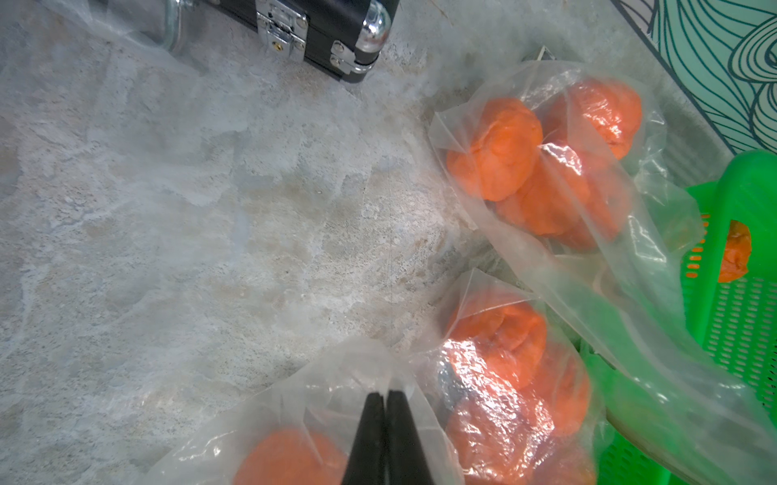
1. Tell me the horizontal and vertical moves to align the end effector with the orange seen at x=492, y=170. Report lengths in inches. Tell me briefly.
The offset is 2.9 inches to the right and 1.9 inches up.
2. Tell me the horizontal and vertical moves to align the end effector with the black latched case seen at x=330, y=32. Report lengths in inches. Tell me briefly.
The offset is 1.1 inches to the left and 4.7 inches up.
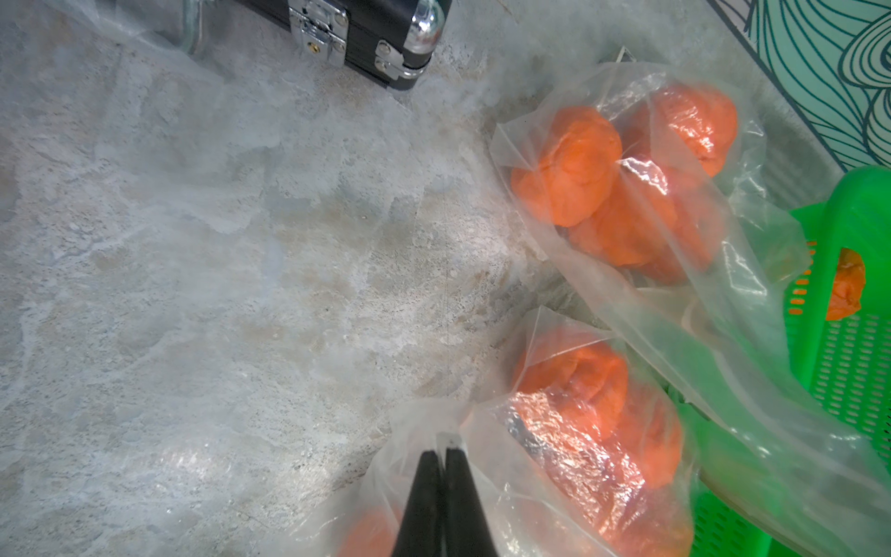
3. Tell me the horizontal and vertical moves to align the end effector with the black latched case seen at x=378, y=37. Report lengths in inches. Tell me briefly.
The offset is 1.1 inches to the left and 4.7 inches up.
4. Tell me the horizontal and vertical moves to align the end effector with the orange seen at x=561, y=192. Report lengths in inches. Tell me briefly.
The offset is 2.8 inches to the right and 2.0 inches up.
